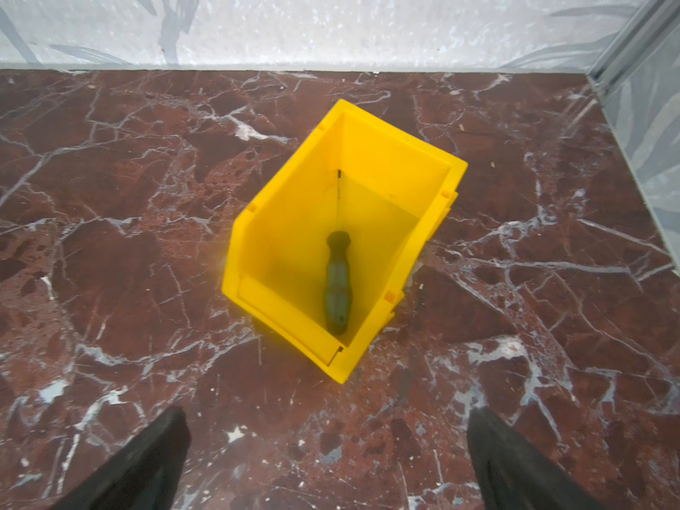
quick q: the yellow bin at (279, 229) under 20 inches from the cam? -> yes
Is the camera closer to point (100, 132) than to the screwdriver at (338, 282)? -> no
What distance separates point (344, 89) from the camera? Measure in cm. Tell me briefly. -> The camera is separated from point (344, 89) by 37.0 centimetres.
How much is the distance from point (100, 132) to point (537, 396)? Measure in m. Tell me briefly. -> The segment joining point (100, 132) and point (537, 396) has a length of 0.520 metres.
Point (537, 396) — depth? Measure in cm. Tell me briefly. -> From where the picture was taken, point (537, 396) is about 24.2 centimetres away.
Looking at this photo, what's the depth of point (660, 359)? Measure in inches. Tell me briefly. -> From the lens, point (660, 359) is about 10.1 inches away.
